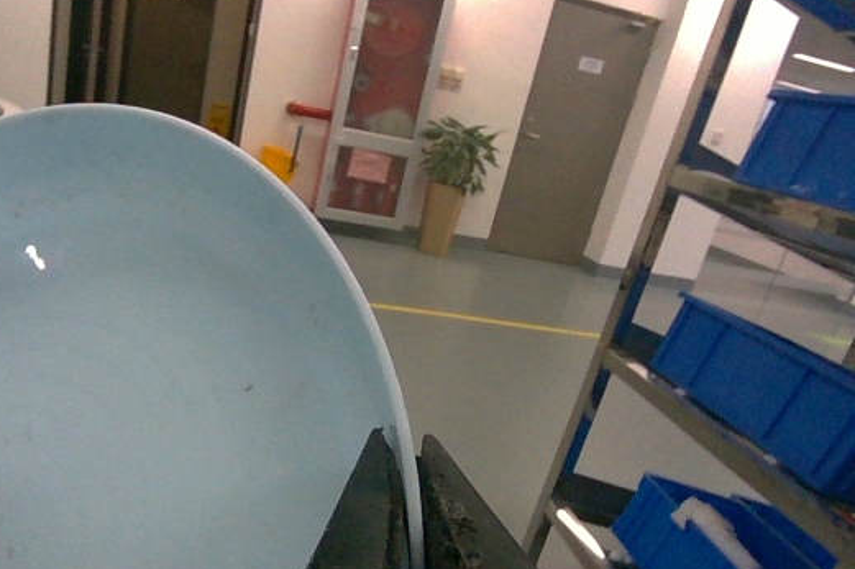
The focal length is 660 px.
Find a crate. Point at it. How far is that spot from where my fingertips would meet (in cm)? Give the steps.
Where the fingertips would meet: pixel (398, 454), depth ≈ 10.1 cm
Crate: pixel (783, 396), depth ≈ 112.6 cm
Forward = object depth − fingertip depth = 112.6 − 10.1 = 102.5 cm
Right of the fingertips ≈ 75.5 cm
Down from the fingertips ≈ 13.3 cm
Straight-line distance = √(forward² + right² + down²) = √(102.5² + 75.5² + 13.3²) = 128.0 cm
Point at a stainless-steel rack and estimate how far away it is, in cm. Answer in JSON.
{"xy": [816, 232], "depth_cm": 109.3}
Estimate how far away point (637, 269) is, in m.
1.450
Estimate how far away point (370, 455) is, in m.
0.088
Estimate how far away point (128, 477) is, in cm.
12.6
